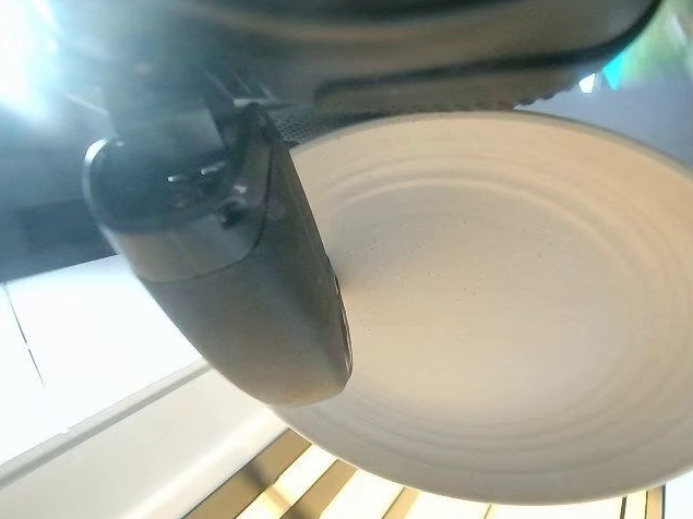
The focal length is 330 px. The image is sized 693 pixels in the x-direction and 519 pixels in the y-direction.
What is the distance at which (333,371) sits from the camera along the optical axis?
8.1 cm

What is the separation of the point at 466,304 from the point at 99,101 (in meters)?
0.105

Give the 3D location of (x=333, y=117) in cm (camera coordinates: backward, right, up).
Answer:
(-7.6, -0.3, 3.2)

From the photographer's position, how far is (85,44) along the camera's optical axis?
3.0 centimetres

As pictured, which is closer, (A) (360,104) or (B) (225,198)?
(B) (225,198)

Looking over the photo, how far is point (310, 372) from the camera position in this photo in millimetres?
74

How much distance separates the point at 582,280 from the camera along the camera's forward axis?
4.12 inches

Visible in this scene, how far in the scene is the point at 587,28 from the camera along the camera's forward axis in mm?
57

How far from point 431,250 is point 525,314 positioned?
0.040 metres

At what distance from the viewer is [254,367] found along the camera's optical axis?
65mm

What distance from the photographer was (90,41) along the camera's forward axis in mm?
30

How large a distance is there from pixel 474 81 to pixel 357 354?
3.76 inches

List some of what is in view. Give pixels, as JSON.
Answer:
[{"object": "plate", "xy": [510, 346]}]

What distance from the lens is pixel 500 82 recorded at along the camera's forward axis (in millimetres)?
70

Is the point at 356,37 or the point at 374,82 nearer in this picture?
the point at 356,37

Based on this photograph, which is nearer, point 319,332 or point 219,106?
point 219,106

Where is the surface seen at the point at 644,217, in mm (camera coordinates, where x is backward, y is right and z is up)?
(-77, 68, 10)
